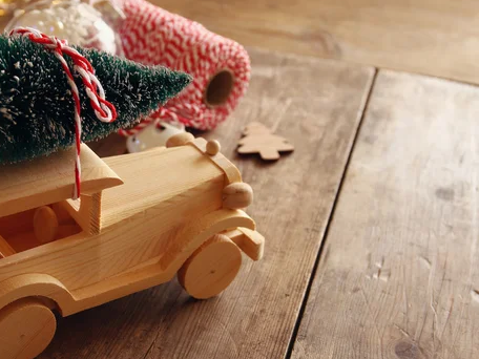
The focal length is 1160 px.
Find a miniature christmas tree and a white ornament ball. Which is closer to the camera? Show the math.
Miniature christmas tree: pixel (39, 96), depth ~ 52.7 cm
White ornament ball: pixel (69, 24), depth ~ 74.7 cm
Comparison: 52.7 < 74.7
Closer to the camera: miniature christmas tree
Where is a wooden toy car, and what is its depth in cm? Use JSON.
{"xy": [49, 241], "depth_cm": 59.4}
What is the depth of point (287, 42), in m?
0.934
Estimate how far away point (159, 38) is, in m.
0.775
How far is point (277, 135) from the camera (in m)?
0.786
